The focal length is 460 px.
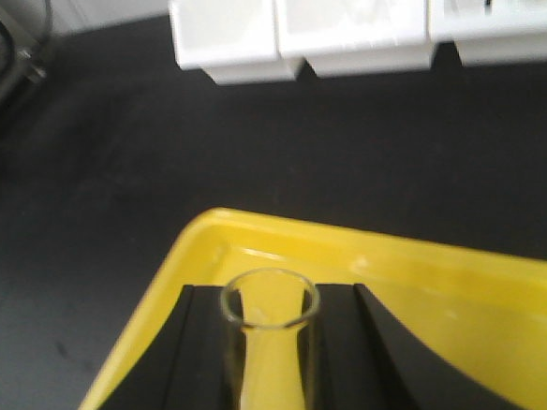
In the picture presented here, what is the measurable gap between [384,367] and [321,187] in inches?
13.47

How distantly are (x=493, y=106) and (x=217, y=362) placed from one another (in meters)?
0.375

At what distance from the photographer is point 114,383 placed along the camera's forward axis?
0.355 meters

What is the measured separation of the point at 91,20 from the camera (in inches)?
38.08

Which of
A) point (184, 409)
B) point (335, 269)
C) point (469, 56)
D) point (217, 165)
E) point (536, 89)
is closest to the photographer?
point (184, 409)

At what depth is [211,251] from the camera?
1.385 ft

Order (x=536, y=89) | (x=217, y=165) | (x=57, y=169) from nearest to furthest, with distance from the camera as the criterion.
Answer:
(x=536, y=89), (x=217, y=165), (x=57, y=169)

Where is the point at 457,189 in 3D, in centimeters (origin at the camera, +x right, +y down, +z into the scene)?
(14.1, -1.2, 35.5)

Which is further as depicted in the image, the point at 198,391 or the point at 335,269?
the point at 335,269

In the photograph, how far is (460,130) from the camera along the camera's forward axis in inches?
15.22

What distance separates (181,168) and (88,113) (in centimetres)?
29.6

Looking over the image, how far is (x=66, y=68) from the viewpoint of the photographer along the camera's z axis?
0.913 m

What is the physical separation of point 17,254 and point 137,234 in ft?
0.651

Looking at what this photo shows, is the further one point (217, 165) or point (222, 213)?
point (217, 165)

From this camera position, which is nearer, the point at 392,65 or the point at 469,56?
the point at 469,56

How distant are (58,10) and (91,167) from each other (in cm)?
53.9

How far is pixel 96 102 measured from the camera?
75.5 cm

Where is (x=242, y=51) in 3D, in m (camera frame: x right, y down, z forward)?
(-0.035, -0.171, 0.510)

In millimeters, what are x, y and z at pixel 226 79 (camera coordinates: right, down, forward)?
(-61, -163, 595)

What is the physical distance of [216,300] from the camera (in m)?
0.104

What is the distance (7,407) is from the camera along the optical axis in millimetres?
442

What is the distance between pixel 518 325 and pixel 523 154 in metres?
0.135

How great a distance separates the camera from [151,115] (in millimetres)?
646
